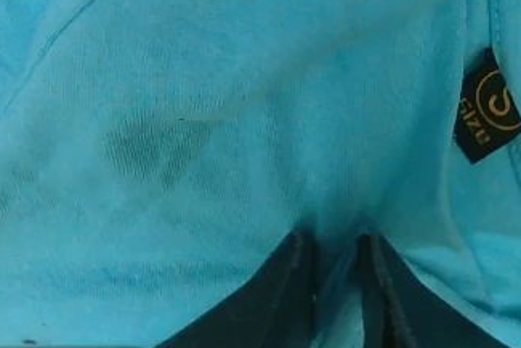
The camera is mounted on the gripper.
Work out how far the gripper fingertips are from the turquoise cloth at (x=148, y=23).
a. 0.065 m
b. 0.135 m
a
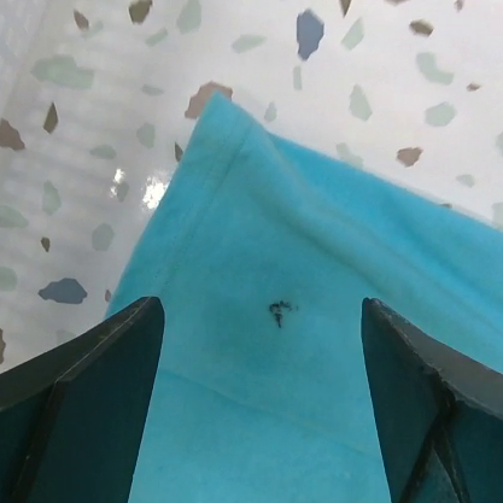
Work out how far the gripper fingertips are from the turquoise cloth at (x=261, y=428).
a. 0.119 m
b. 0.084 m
b
